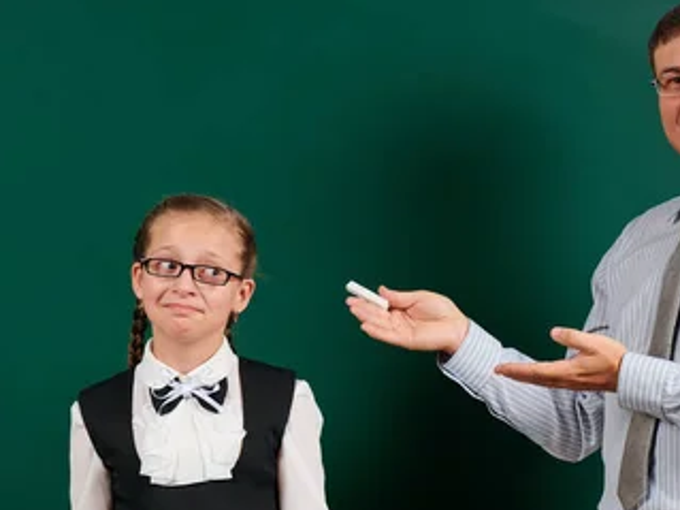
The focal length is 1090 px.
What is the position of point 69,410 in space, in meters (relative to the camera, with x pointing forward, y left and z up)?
(2.32, 0.58, -0.34)

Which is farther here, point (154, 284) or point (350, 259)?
point (350, 259)

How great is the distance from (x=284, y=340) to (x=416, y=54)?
0.68 m

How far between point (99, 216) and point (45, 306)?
225 mm

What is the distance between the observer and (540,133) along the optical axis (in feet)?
7.83

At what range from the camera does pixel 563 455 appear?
199cm

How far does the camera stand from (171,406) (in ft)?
5.39

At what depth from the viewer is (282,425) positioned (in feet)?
5.47

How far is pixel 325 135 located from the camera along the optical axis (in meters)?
2.37

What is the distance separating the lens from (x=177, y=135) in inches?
93.3

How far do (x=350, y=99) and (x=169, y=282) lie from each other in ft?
2.87

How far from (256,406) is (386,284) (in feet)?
2.39

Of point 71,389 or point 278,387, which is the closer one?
point 278,387

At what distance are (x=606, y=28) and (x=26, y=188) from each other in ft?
4.27

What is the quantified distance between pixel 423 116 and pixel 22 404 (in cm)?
107

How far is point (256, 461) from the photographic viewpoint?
1.64 m

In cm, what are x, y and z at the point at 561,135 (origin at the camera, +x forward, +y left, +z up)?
(239, -48, 26)

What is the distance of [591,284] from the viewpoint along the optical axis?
7.23 feet

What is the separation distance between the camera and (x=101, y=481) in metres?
1.66

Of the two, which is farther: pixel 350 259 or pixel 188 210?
pixel 350 259

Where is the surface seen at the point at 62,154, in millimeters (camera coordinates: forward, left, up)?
(2365, 601, 216)
